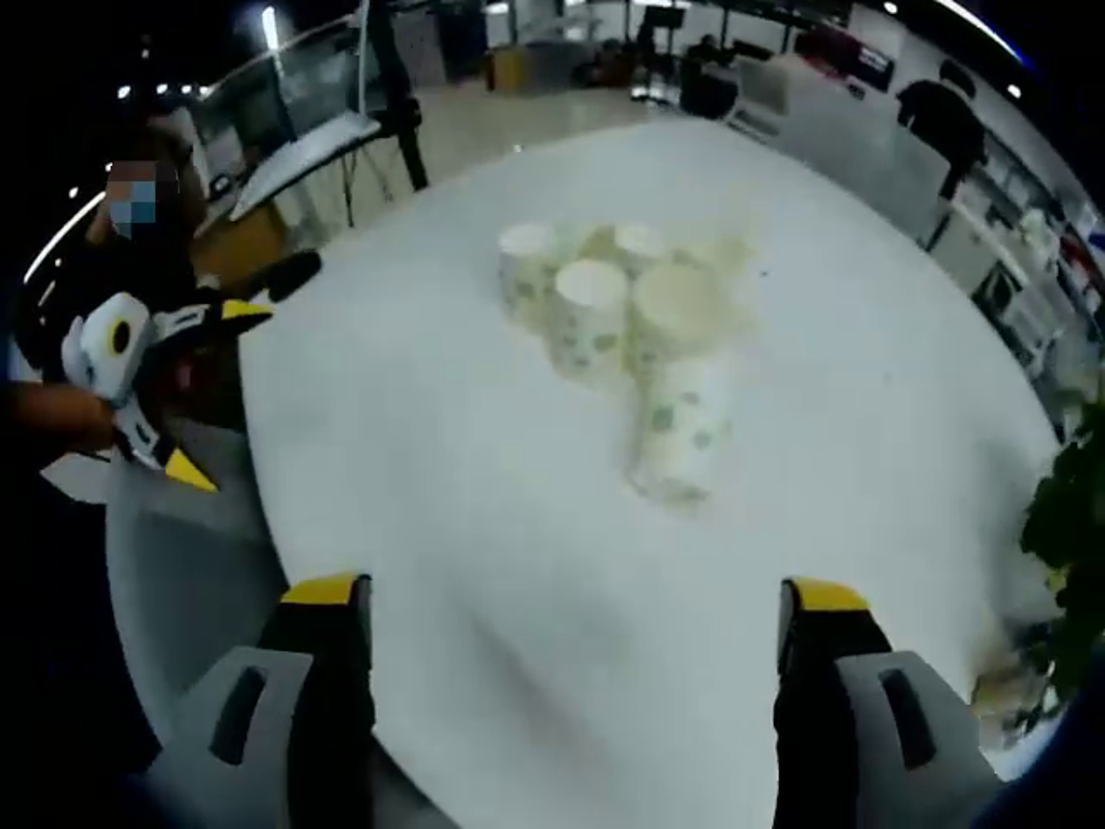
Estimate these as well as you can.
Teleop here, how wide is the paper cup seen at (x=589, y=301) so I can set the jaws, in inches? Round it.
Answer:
2
